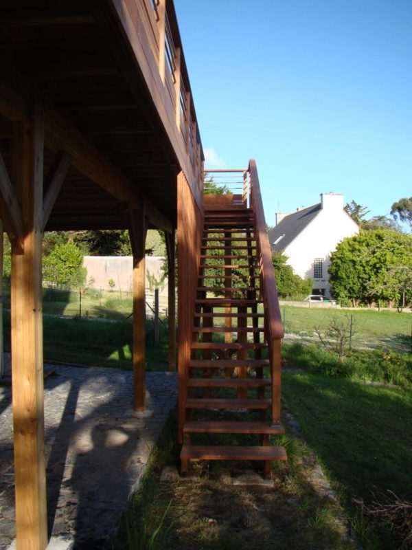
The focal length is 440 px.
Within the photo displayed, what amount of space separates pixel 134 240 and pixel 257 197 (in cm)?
191

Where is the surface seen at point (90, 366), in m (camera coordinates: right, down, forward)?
(-2.14, 1.69, 8.18)

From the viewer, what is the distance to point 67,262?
2083cm

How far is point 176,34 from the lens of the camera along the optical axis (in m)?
3.87

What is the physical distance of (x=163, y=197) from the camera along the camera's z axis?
6.36 m

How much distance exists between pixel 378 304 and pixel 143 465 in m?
21.5

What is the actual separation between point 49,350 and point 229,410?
517cm

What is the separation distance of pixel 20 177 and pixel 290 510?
3.01 meters

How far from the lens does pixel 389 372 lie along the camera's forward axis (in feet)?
27.3

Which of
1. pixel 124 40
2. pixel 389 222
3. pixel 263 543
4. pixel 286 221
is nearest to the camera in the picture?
pixel 124 40

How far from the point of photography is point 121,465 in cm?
398

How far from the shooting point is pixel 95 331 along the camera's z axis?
36.6ft

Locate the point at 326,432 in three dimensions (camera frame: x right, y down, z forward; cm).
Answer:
(145, 188, 532)

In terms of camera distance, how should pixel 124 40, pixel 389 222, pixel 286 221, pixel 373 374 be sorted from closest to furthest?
pixel 124 40 < pixel 373 374 < pixel 286 221 < pixel 389 222

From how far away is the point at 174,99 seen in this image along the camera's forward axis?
3.90 metres

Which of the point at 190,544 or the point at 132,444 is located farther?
the point at 132,444

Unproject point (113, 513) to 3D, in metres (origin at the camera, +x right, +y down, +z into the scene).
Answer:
(-0.65, 1.68, 3.14)

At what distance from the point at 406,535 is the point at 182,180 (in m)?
3.37

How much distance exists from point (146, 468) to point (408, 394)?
17.0 feet

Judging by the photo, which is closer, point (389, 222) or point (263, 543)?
point (263, 543)

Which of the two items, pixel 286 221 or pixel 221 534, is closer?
pixel 221 534

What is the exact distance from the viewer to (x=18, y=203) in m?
2.44

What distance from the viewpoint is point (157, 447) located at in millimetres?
4391
